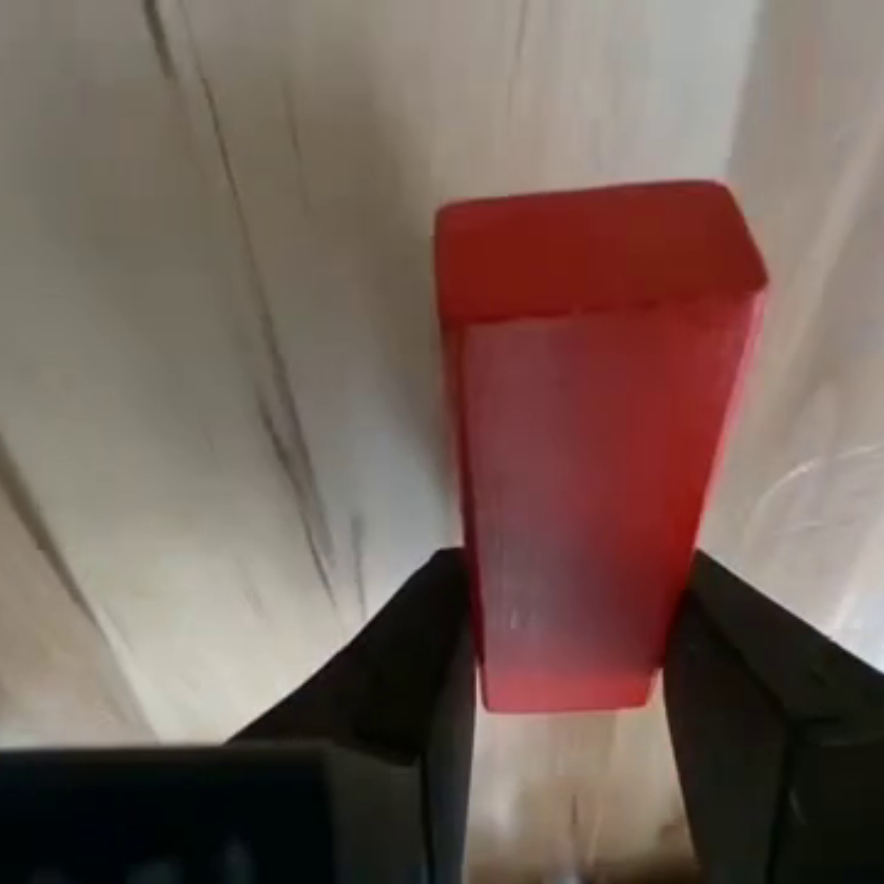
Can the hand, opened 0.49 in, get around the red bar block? No.
